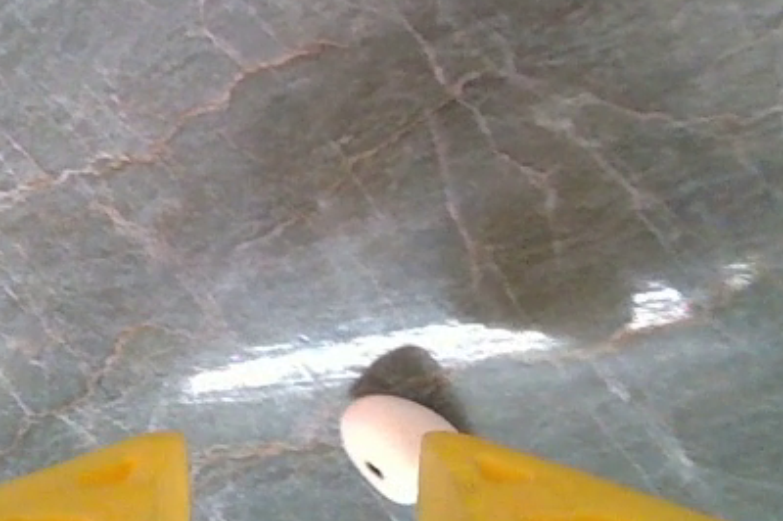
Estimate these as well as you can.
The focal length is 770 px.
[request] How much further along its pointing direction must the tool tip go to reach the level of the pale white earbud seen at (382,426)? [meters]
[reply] 0.017 meters
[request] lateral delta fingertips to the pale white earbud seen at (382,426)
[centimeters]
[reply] Right 1.2 centimeters
